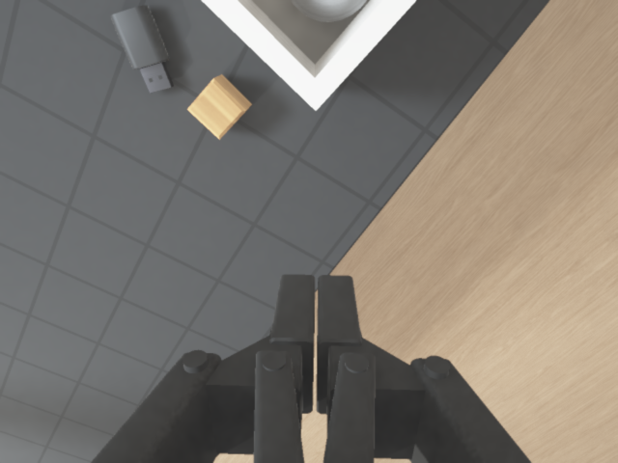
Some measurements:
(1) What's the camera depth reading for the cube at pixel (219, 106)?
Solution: Roughly 18.1 cm
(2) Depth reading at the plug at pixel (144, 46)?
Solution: Roughly 17.9 cm
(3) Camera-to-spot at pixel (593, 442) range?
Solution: Roughly 169.4 cm
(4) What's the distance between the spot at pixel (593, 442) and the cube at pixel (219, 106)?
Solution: Roughly 224.9 cm
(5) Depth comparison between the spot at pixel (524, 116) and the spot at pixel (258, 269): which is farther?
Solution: The spot at pixel (524, 116)
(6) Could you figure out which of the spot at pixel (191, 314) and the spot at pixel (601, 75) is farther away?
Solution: The spot at pixel (601, 75)
